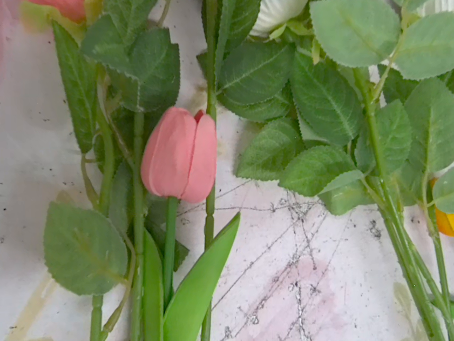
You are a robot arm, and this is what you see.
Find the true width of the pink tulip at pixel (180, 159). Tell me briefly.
Close to 35 mm.
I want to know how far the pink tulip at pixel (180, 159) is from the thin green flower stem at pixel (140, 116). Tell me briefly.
Looks like 35 mm.
